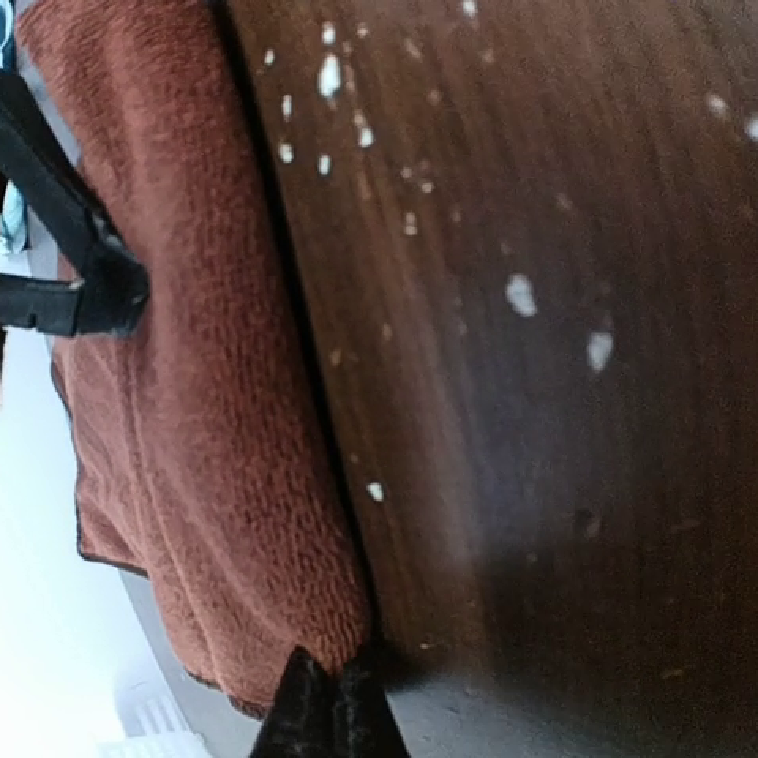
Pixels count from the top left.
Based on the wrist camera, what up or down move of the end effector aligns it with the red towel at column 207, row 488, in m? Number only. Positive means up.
+0.036
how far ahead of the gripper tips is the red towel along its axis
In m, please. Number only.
0.010
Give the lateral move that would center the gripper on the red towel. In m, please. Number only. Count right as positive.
-0.021
